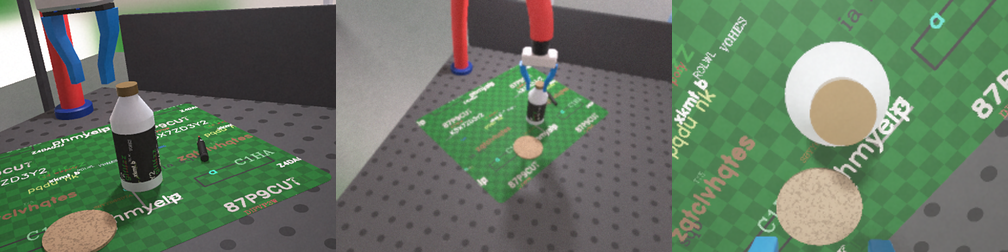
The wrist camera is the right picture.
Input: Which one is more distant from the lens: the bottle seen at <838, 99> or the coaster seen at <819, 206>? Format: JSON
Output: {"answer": "coaster"}
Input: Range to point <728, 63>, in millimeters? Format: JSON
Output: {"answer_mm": 266}
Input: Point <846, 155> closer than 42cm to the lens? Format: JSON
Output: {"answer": true}
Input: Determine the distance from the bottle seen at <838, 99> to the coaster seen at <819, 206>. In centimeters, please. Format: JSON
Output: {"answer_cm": 20.5}
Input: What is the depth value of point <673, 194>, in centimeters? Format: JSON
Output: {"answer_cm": 29.6}
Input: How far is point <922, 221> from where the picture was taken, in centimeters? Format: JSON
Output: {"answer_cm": 32.3}
